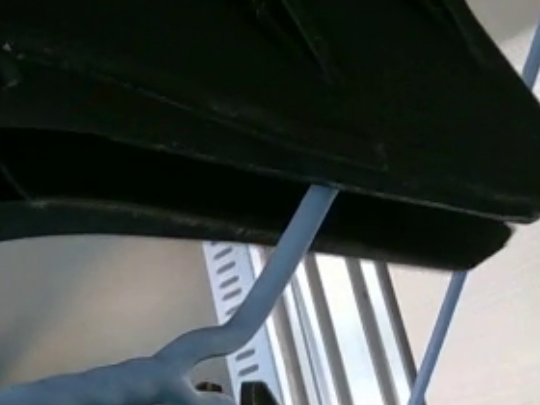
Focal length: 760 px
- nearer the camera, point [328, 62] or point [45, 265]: point [328, 62]
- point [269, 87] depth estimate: 10.1 cm
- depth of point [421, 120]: 10.6 cm
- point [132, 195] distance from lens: 11.9 cm
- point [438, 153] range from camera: 10.5 cm
